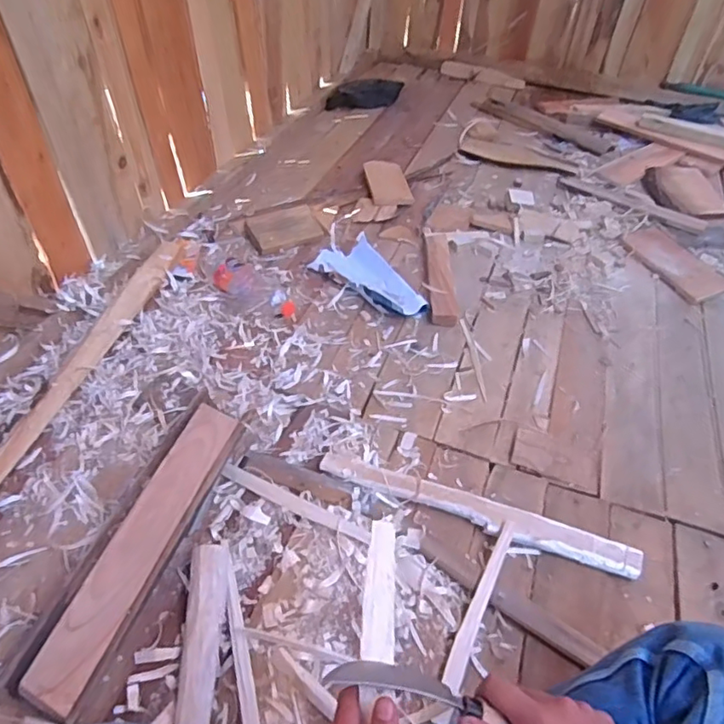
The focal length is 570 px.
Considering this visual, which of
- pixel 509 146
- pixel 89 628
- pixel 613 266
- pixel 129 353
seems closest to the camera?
pixel 89 628

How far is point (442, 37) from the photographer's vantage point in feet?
6.868

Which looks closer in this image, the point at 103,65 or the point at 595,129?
the point at 103,65

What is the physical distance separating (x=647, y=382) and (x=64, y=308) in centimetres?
103.1

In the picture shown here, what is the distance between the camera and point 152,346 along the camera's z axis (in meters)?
0.976

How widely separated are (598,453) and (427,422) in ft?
0.892

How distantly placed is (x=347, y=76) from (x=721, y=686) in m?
1.955

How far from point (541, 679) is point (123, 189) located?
1.070 metres

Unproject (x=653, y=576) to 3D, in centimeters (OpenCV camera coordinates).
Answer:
(38.5, 28.2, 75.2)

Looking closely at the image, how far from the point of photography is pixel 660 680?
463 mm

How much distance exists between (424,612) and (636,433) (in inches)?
18.92

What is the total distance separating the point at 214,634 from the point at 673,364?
0.888 metres

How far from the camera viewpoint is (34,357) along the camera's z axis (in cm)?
91.6

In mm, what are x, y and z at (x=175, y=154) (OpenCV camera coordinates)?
(-399, -445, 1222)

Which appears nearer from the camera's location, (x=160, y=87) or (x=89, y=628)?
(x=89, y=628)

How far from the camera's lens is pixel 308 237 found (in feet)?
4.075

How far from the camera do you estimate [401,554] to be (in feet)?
2.414

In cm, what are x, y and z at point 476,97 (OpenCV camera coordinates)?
(37.9, -87.5, 188.6)

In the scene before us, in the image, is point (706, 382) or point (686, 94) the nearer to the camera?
point (706, 382)

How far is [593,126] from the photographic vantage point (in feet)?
5.733

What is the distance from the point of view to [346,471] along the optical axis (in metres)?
0.805

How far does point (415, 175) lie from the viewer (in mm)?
1483

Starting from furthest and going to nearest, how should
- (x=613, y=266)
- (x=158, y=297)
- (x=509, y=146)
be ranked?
(x=509, y=146) → (x=613, y=266) → (x=158, y=297)
